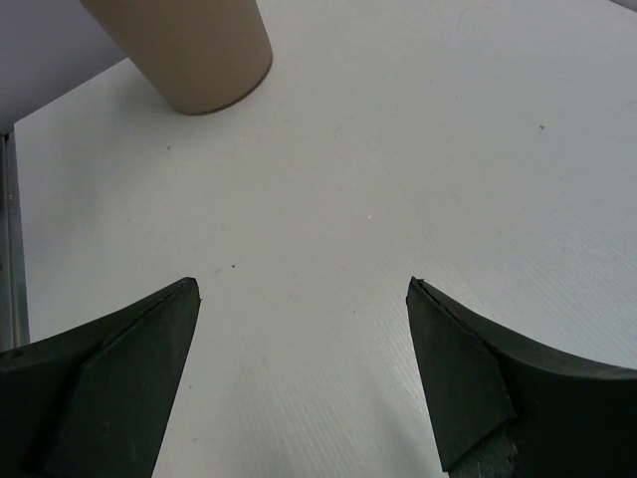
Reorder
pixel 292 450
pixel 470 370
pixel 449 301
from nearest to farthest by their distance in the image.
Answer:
pixel 470 370 < pixel 449 301 < pixel 292 450

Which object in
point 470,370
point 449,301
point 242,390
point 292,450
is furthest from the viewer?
point 242,390

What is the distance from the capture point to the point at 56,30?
1.888 ft

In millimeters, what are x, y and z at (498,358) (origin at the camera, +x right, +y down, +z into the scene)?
(36, 23, 78)

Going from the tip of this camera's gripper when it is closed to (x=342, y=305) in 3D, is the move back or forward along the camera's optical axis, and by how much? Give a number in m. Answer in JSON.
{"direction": "forward", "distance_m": 0.174}

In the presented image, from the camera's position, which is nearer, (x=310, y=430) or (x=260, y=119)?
(x=310, y=430)

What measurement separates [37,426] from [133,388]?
0.03 meters

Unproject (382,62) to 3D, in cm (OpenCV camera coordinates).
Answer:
(7.4, -21.3, 45.2)

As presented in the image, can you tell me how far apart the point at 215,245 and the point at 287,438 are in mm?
192

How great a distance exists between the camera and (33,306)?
41.1cm

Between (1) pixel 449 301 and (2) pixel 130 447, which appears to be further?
(1) pixel 449 301

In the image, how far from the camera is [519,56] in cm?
40.3

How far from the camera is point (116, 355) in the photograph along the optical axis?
0.09 metres

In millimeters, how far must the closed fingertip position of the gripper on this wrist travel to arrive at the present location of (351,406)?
172

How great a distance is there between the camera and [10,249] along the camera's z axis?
18.34 inches

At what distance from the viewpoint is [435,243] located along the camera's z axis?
0.33m

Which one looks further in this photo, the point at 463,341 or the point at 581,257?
the point at 581,257

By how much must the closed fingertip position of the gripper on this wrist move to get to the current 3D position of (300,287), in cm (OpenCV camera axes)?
(-1.0, 2.0, 19.2)

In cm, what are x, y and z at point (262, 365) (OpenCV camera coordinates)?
(-4.6, 9.8, 31.6)

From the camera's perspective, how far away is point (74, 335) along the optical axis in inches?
3.52

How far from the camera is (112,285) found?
396 millimetres

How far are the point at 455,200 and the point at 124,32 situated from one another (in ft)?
1.21

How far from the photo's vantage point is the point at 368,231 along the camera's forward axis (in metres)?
0.35

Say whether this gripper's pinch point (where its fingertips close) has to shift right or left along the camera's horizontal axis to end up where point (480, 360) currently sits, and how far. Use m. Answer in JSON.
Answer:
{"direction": "right", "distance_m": 0.041}

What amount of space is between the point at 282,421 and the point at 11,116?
678 millimetres

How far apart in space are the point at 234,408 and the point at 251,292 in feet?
0.32

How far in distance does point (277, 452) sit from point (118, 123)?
0.47 m
